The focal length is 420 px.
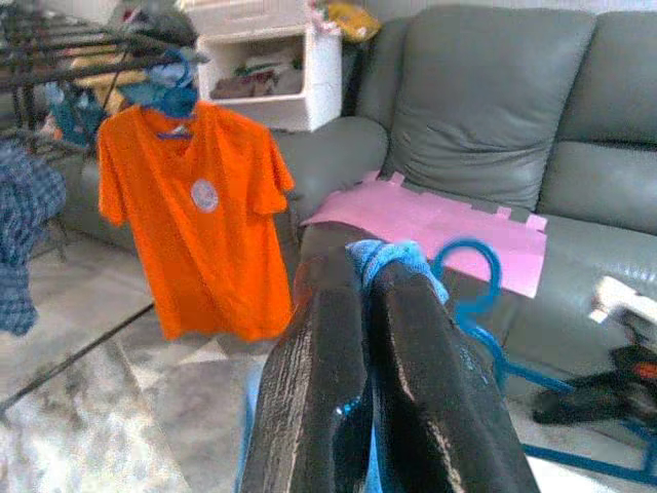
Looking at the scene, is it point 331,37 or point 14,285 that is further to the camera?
point 331,37

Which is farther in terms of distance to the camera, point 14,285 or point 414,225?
point 414,225

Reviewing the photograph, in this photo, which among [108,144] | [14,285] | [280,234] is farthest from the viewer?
[280,234]

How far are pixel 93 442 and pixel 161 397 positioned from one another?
17.1 centimetres

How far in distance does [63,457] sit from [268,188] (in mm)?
771

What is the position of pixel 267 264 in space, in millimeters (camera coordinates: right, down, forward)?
(-157, 48, 1016)

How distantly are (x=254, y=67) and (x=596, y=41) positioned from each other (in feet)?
3.108

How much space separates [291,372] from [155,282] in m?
1.069

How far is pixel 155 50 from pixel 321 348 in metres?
1.034

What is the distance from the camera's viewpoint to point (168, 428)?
39.63 inches

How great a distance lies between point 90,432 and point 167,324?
0.301 meters

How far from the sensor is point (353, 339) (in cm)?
6.5

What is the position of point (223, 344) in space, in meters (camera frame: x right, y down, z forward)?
(-0.325, 0.299, 1.246)

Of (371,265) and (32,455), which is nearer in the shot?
(371,265)

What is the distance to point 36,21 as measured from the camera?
1115mm

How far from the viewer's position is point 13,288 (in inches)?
24.50

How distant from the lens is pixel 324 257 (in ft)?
0.306

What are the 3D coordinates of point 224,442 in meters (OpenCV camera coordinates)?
(-0.254, 0.467, 0.981)

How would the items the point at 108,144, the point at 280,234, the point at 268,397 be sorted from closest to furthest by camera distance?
the point at 268,397 → the point at 108,144 → the point at 280,234

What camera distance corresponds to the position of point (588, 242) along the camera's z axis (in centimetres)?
103.9

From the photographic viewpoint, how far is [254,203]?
916mm

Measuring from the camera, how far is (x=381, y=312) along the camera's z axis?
0.242 ft

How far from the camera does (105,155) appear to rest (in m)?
0.887
